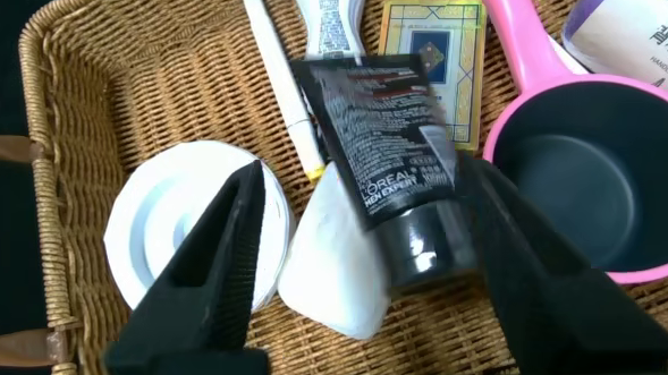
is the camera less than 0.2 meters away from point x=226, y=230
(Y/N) Y
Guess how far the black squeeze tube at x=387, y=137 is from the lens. 165 millimeters
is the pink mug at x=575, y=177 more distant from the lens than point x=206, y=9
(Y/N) N
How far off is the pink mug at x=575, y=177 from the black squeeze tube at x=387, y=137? 113 millimeters
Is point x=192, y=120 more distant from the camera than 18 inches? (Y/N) N
